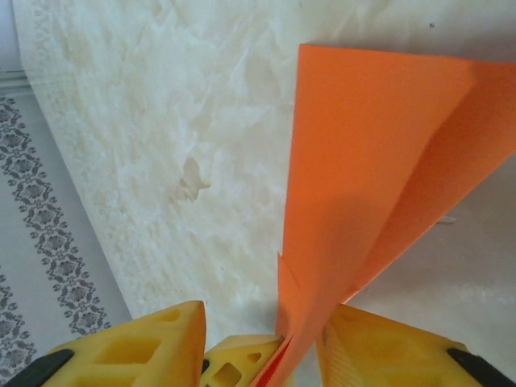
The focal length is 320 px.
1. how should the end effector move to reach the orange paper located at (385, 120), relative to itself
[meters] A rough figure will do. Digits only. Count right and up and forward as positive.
0.04, 0.05, 0.03
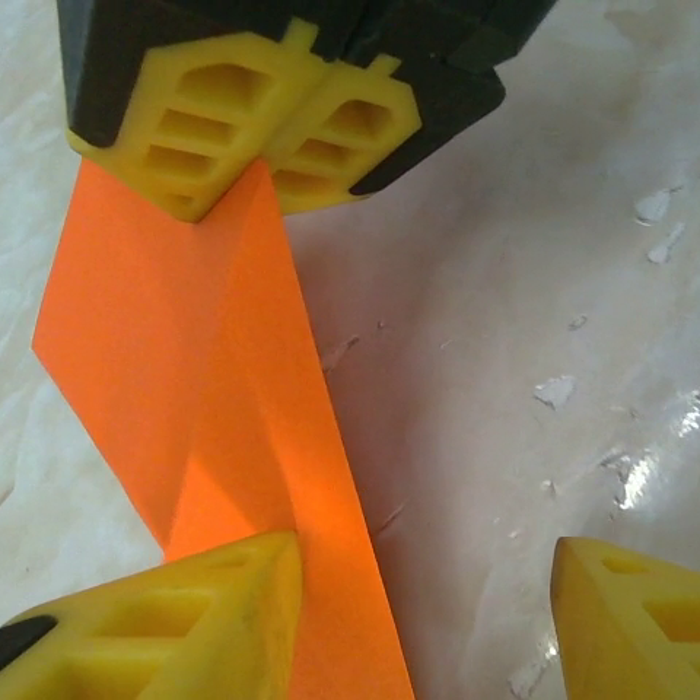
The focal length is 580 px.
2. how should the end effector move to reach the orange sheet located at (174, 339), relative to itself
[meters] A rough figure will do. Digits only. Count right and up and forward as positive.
-0.05, 0.02, 0.03
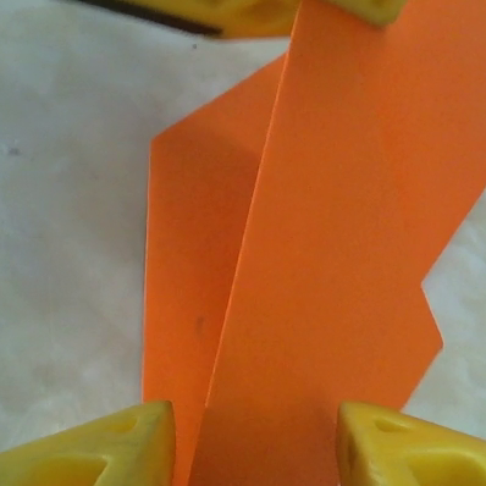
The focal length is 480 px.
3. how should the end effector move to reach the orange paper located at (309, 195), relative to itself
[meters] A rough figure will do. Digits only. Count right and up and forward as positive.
0.01, 0.04, 0.02
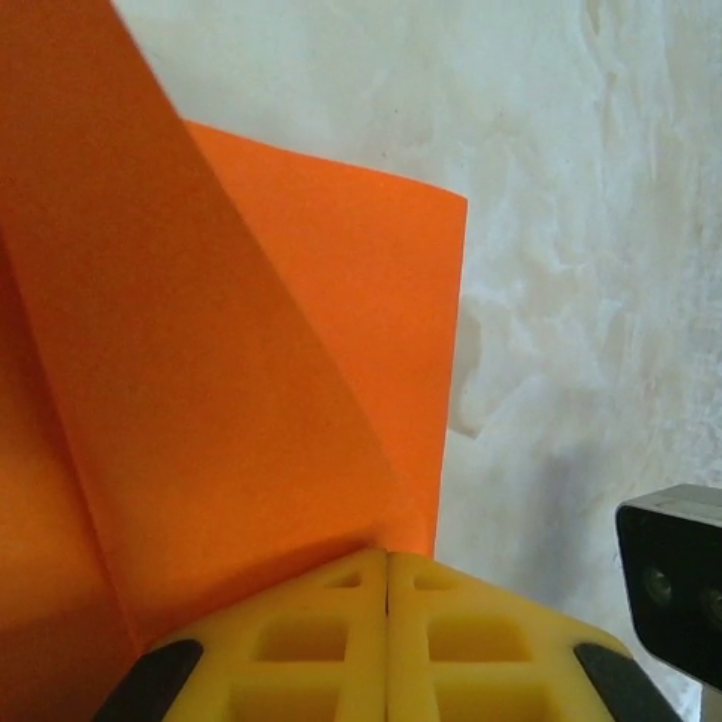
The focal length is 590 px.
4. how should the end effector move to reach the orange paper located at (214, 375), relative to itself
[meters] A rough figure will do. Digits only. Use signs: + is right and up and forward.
-0.02, 0.04, -0.01
